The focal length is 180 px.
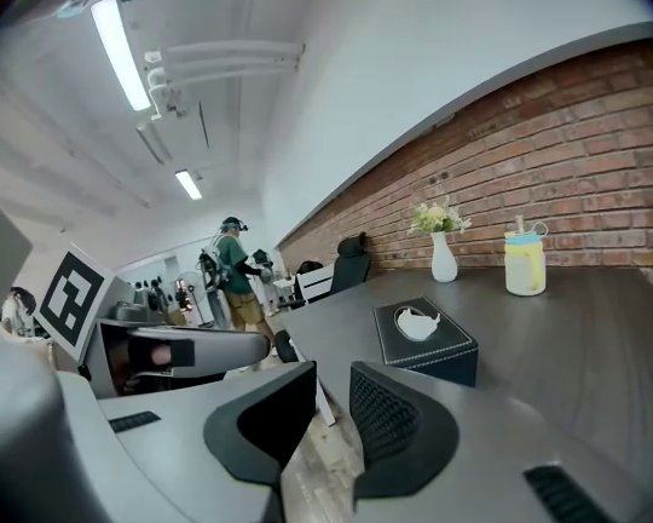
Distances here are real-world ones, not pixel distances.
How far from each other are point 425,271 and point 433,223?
0.346 meters

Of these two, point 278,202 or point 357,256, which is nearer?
point 357,256

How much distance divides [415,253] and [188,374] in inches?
43.84

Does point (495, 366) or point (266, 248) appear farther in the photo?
point (266, 248)

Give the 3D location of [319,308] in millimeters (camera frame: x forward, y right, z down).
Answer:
(826, -32, 216)

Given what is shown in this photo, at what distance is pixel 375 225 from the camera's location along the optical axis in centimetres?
126.9

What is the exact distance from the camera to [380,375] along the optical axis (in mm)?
81

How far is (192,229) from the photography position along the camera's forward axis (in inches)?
151.82

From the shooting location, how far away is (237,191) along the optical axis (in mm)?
4165

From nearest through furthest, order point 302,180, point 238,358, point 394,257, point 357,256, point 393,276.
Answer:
point 238,358, point 393,276, point 394,257, point 357,256, point 302,180

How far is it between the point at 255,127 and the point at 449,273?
3.106 m

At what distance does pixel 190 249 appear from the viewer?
3.843m

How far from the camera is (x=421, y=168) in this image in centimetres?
82.0

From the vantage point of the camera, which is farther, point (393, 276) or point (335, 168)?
point (335, 168)

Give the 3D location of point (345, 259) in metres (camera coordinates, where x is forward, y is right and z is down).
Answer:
(1.496, 0.154, -0.015)

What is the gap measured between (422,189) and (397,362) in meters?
0.927

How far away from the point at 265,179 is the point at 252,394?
3889mm

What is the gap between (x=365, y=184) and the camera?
1239mm

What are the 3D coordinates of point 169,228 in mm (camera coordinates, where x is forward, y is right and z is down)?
(3663, -3791, -843)

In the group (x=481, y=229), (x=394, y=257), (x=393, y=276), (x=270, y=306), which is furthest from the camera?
(x=270, y=306)

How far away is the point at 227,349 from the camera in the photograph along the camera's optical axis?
0.393 feet

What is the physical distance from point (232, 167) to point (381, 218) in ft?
11.087

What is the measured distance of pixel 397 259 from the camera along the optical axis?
1.157 metres
